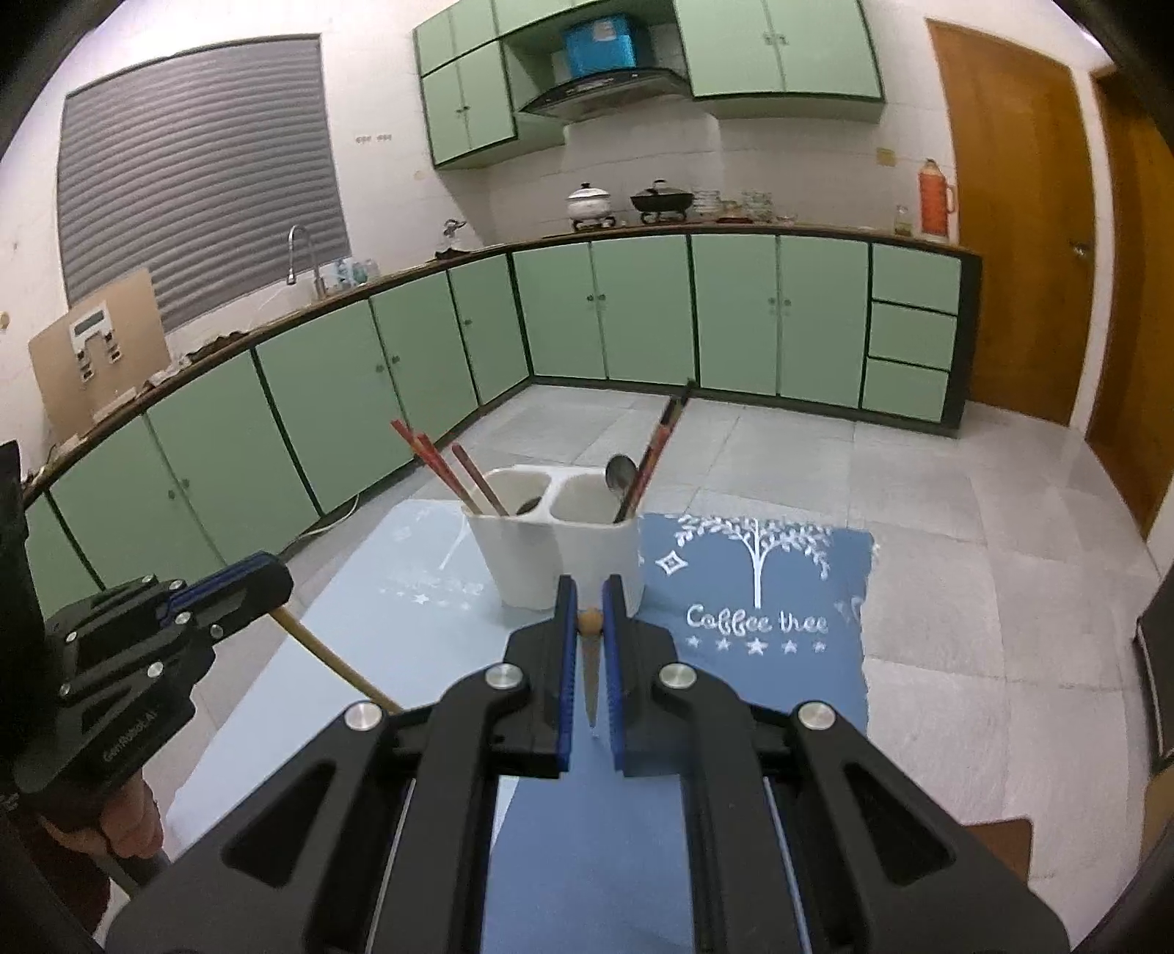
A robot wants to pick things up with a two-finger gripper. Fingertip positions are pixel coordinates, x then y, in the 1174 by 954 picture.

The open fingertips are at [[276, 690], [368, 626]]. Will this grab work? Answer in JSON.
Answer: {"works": true}

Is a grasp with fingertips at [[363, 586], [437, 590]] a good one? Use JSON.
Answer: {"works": false, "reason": "misses"}

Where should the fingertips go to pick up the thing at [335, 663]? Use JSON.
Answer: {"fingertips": [[293, 646], [358, 663]]}

